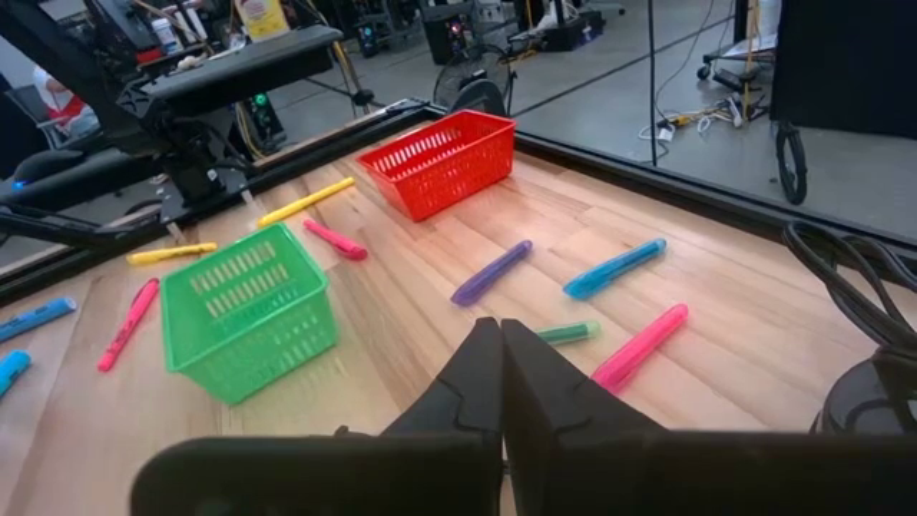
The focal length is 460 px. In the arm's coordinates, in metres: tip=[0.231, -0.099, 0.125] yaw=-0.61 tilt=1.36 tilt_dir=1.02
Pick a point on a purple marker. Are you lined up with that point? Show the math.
Purple marker: at (469, 293)
Spot straight below the gripper: below the image
Gap right in the image: about -0.035 m
Gap up in the image: about 0.204 m
Image right, in the arm's axes = (cos(yaw), sin(yaw)) = (cos(-0.61), sin(-0.61)) = (0.820, -0.573)
Image up, in the arm's axes = (-sin(yaw), cos(yaw)) = (0.573, 0.820)
Move = gap right * image right + gap up * image up = -0.035 * (0.820, -0.573) + 0.204 * (0.573, 0.820) = (0.088, 0.187) m
Goal = tip + move = (0.231, -0.099) + (0.088, 0.187) = (0.319, 0.088) m
Length of the move = sqrt(0.088^2 + 0.187^2) = 0.207 m
Lined up (within 0.02 m)? 0.207 >= 0.02, so no
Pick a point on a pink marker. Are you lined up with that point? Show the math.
Pink marker: at (612, 374)
Spot straight below the gripper: below the image
Gap right in the image: about 0.045 m
Gap up in the image: about 0.102 m
Image right, in the arm's axes = (cos(yaw), sin(yaw)) = (cos(-0.61), sin(-0.61)) = (0.820, -0.573)
Image up, in the arm's axes = (-sin(yaw), cos(yaw)) = (0.573, 0.820)
Move = gap right * image right + gap up * image up = 0.045 * (0.820, -0.573) + 0.102 * (0.573, 0.820) = (0.095, 0.058) m
Goal = tip + move = (0.231, -0.099) + (0.095, 0.058) = (0.326, -0.041) m
Length of the move = sqrt(0.095^2 + 0.058^2) = 0.111 m
Lined up (within 0.02 m)? 0.111 >= 0.02, so no
